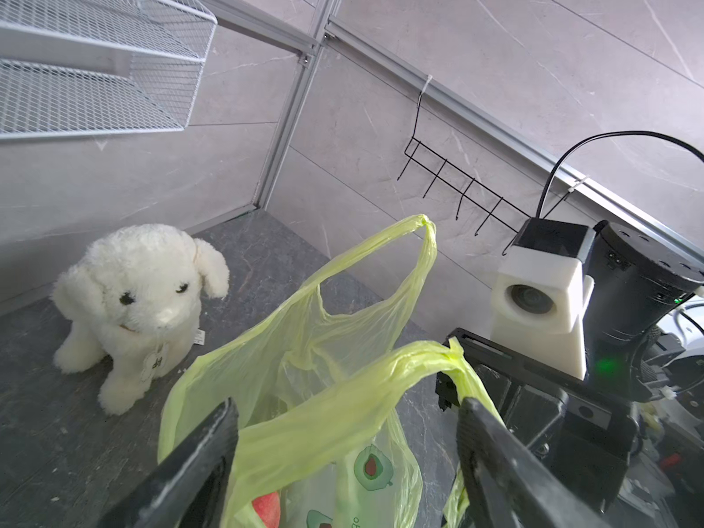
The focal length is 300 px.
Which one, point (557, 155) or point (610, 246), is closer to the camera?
point (610, 246)

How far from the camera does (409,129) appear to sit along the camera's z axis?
2.269ft

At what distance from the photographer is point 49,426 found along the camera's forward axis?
335 mm

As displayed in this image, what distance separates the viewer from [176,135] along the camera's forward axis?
0.51 m

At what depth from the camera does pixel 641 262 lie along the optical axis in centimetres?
18.4

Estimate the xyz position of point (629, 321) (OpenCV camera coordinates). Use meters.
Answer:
(0.188, 0.037, 0.205)

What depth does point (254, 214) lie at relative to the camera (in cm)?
81.5

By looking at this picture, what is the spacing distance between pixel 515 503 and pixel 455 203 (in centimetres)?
71.3

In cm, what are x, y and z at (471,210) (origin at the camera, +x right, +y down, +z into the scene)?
(29.0, -12.2, 71.5)

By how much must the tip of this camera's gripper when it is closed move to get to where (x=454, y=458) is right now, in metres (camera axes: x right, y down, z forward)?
(0.195, 0.295, 0.476)

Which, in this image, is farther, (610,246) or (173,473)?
(610,246)

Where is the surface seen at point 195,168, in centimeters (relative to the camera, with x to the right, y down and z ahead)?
(-31.8, -18.3, 59.0)

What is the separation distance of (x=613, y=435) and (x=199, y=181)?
2.290ft

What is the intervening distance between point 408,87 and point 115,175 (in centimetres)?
59.3

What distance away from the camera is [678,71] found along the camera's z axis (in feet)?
1.68

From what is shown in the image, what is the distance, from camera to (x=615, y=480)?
6.05 inches

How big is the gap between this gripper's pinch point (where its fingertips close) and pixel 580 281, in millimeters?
114

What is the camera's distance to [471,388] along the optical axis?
0.425ft

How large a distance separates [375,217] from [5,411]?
27.99 inches

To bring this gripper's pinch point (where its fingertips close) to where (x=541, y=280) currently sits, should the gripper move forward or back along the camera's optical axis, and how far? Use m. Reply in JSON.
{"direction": "forward", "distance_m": 0.031}

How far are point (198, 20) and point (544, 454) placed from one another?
45.7 cm

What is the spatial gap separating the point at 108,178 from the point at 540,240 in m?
0.56

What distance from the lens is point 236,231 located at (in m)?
0.73

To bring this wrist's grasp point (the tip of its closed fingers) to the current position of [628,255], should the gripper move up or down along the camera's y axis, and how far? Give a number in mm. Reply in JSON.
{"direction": "up", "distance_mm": 52}

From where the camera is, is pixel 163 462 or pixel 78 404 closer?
pixel 163 462

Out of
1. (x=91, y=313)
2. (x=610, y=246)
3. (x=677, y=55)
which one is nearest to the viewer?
(x=610, y=246)

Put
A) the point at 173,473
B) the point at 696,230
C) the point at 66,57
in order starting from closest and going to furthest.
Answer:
the point at 173,473 < the point at 66,57 < the point at 696,230
